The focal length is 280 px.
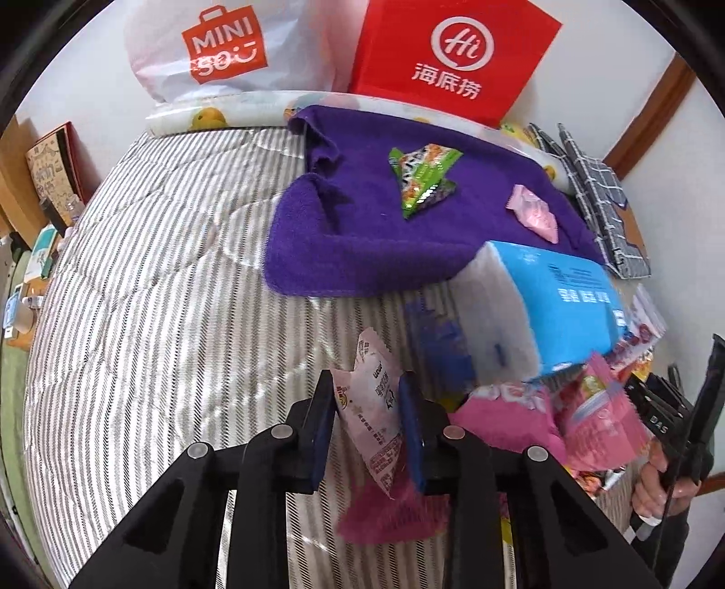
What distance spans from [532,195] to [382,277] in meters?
0.229

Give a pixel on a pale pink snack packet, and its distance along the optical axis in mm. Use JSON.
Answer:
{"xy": [373, 405], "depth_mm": 112}

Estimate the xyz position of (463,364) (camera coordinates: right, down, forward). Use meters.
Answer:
(0.063, 0.037, 0.174)

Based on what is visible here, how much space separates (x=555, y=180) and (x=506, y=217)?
23.0 centimetres

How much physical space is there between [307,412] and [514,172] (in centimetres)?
40.3

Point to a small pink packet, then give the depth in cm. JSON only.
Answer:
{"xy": [533, 212], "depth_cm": 26.4}

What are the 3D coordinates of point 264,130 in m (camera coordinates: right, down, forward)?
(-0.119, -0.206, 0.259)

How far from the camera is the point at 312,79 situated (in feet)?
0.803

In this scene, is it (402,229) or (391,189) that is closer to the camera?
(402,229)

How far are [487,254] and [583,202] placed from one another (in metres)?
0.376

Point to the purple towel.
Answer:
(362, 236)

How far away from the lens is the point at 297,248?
0.491 feet

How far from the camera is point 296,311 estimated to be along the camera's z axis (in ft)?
0.543

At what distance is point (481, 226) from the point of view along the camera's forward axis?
0.810ft

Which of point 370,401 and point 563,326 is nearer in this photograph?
point 370,401

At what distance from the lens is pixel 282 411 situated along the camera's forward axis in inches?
5.35

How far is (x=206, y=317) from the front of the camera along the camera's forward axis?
0.148m

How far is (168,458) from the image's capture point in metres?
0.104

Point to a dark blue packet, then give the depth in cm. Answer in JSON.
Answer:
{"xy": [437, 344], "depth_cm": 17.8}

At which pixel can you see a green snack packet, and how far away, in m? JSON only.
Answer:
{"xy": [423, 179], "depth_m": 0.203}

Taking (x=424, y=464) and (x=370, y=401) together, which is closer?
(x=424, y=464)

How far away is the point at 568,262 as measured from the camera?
6.67 inches
